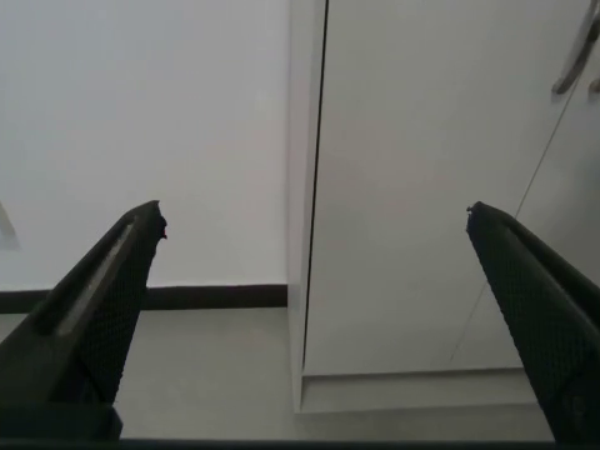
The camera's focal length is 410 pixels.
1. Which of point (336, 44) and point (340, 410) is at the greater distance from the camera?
point (340, 410)
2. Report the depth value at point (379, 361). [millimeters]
549 mm
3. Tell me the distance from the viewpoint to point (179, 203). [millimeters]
613 mm
